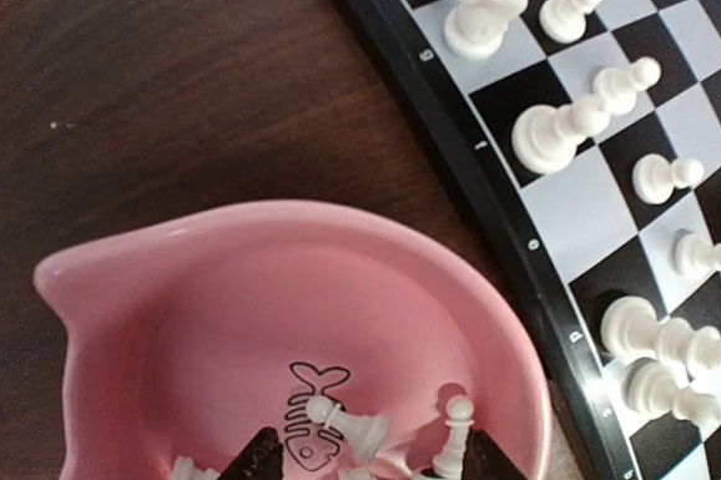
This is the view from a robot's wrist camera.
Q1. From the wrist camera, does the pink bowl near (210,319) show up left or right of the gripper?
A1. left

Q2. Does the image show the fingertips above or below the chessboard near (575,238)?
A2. below

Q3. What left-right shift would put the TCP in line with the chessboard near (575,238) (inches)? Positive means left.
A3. -2.4

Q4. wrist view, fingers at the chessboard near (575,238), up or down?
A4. up

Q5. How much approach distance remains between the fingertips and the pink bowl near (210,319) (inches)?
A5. 1.2

